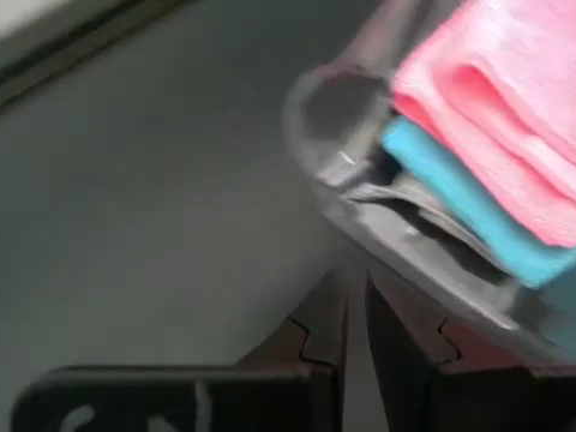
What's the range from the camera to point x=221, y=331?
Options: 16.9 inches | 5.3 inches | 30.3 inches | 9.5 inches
9.5 inches
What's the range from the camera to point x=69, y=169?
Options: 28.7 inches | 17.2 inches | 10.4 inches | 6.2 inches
10.4 inches
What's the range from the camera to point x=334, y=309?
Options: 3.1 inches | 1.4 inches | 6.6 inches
3.1 inches
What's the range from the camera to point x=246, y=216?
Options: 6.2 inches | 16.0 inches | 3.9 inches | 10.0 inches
10.0 inches
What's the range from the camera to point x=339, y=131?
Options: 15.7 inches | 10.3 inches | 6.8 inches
10.3 inches
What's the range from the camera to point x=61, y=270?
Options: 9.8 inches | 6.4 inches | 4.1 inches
9.8 inches
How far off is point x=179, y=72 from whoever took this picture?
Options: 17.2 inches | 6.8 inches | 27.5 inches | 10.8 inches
10.8 inches
